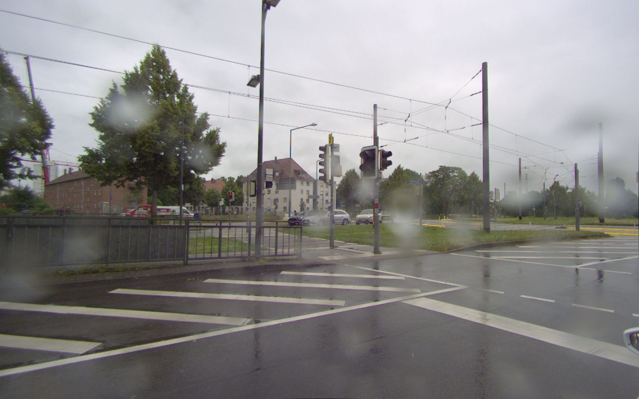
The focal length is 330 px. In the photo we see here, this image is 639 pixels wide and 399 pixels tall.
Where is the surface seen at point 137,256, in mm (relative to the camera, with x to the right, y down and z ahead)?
(-3731, 1064, 6620)

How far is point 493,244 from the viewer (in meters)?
11.6

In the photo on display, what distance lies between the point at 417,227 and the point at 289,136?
1765cm

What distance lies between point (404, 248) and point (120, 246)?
805 centimetres

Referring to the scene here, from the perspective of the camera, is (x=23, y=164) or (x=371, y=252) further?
(x=23, y=164)

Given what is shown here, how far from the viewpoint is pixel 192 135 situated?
2909 cm

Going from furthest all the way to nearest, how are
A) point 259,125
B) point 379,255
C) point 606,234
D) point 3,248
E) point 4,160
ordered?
point 4,160
point 606,234
point 379,255
point 259,125
point 3,248

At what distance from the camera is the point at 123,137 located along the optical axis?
88.2ft

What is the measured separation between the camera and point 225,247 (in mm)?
10690

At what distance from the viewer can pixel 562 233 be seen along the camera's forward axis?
582 inches

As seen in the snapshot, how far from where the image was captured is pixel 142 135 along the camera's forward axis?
24460mm

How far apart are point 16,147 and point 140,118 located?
8.28 meters

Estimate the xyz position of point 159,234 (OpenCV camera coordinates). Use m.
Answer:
(-3.40, 0.66, 6.85)

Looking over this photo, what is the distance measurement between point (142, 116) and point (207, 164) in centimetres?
624

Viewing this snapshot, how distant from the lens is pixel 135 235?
262 inches

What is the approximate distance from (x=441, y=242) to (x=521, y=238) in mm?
4128

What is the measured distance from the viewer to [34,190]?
261 feet

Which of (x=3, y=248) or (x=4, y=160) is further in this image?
(x=4, y=160)

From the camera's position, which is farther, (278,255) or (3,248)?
(278,255)

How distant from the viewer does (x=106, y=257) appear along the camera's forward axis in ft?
20.9

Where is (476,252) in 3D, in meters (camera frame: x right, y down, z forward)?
(5.35, 1.68, 11.38)

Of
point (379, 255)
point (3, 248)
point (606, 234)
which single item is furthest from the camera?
point (606, 234)

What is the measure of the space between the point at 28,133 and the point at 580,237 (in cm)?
3343
